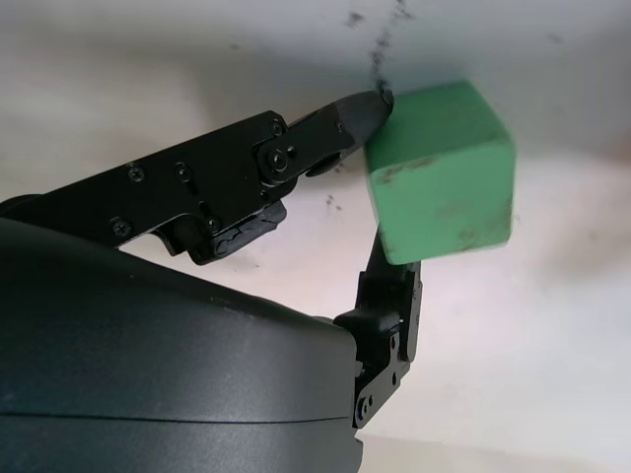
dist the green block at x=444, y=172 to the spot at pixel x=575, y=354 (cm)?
Around 29.5 cm.
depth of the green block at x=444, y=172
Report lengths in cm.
Around 11.8 cm.
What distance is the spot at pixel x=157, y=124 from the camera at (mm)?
Around 185 mm.
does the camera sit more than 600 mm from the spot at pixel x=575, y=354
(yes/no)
No.
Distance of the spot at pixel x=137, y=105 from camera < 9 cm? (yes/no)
No.
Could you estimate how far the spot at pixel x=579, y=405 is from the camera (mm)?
Around 403 mm.
